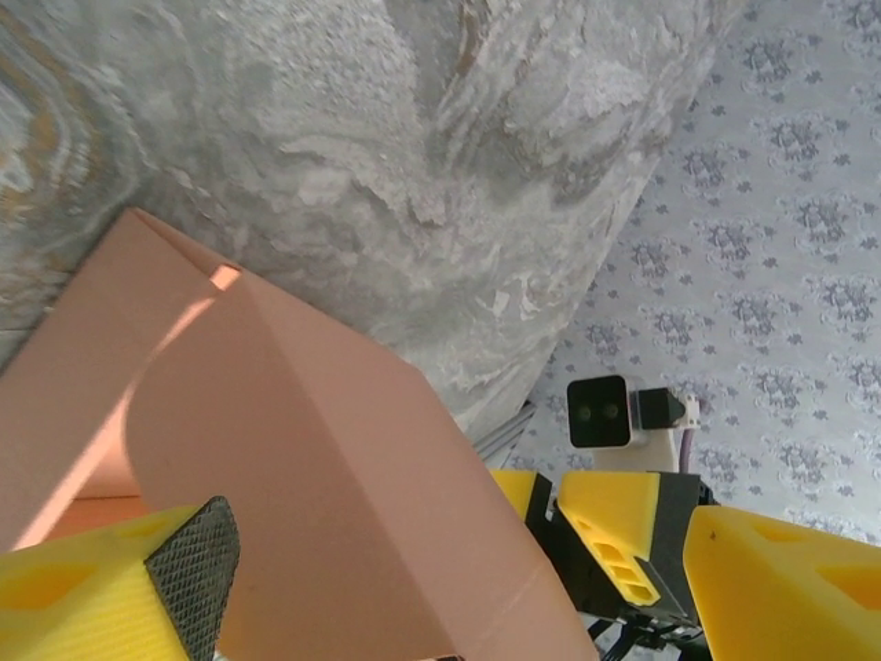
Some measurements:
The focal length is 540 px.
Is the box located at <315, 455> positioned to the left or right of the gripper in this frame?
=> Left for the box located at <315, 455>.
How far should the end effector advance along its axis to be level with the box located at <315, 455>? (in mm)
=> 24 mm from the fingertips.
